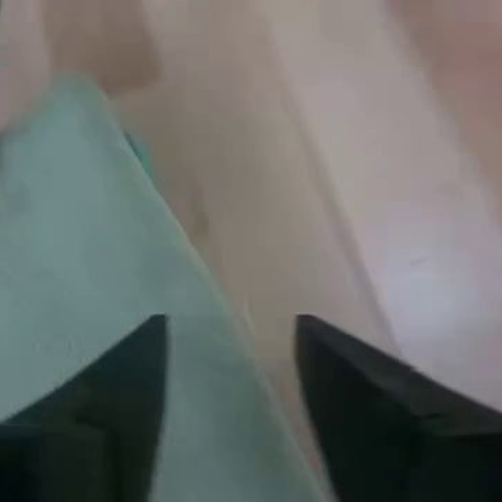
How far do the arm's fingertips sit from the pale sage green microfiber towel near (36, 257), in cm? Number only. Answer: 8.9
